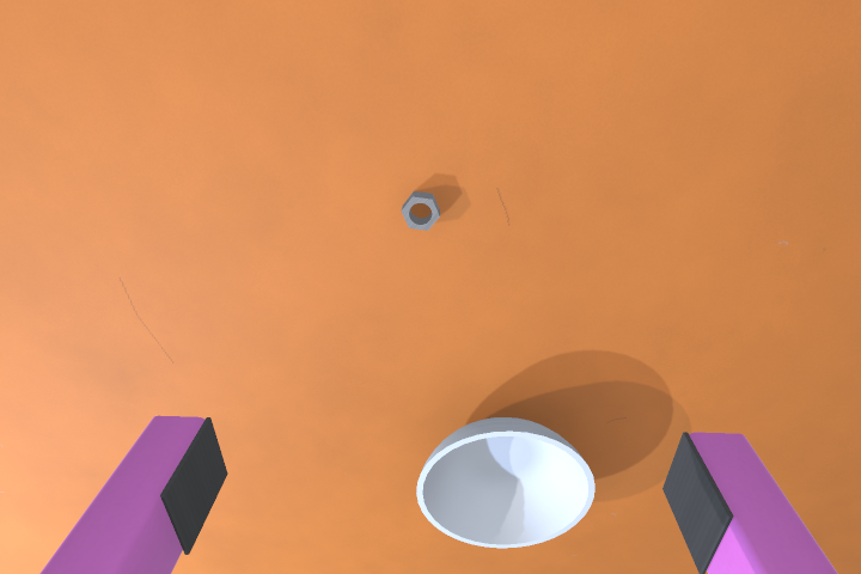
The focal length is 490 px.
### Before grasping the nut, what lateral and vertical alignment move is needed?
left: 1.0 cm, then up: 1.0 cm

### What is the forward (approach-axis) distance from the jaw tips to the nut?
about 10.4 cm

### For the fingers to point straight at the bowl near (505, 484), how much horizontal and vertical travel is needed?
right: 3.3 cm, then down: 14.0 cm

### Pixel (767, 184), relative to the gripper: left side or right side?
right

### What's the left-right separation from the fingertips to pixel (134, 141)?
left: 11.7 cm

